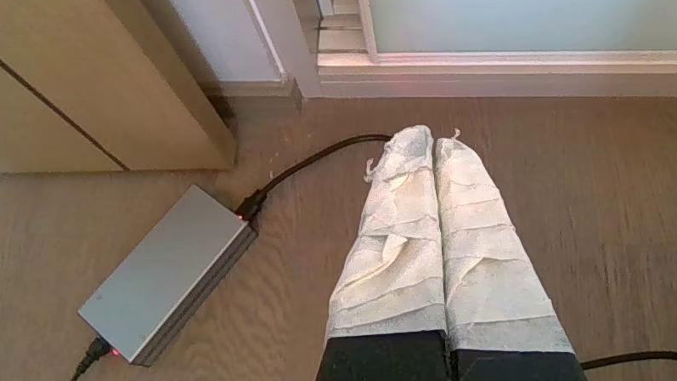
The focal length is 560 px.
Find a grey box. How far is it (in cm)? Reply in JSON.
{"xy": [146, 301], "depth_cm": 66.2}
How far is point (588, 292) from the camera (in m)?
0.687
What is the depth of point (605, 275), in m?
0.694
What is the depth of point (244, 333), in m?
0.690
